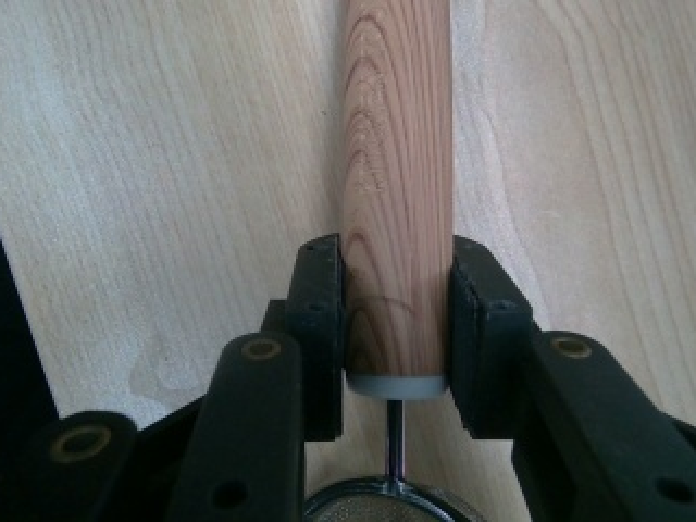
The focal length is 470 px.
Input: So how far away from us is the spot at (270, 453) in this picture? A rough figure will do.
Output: 5 centimeters
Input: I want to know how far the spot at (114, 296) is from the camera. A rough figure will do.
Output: 11 centimeters
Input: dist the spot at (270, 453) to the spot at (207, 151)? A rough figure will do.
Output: 8 centimeters
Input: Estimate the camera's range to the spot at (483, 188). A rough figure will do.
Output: 11 centimeters
